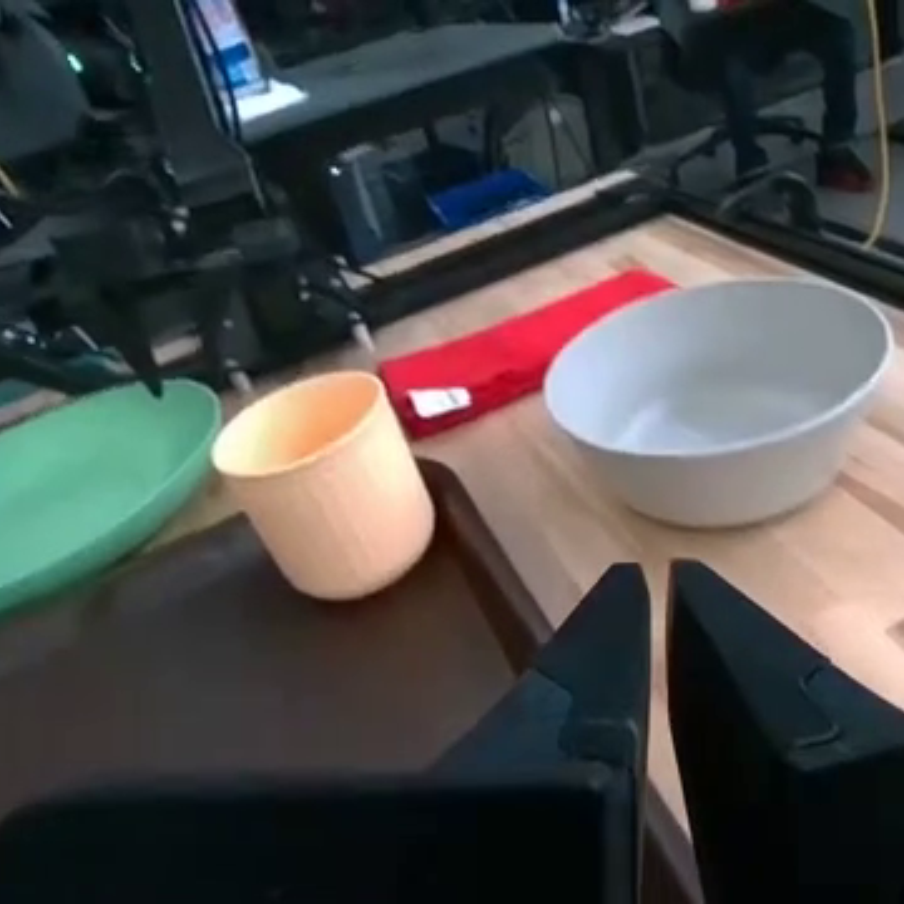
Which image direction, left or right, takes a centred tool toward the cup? left
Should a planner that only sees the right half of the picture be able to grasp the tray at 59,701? no
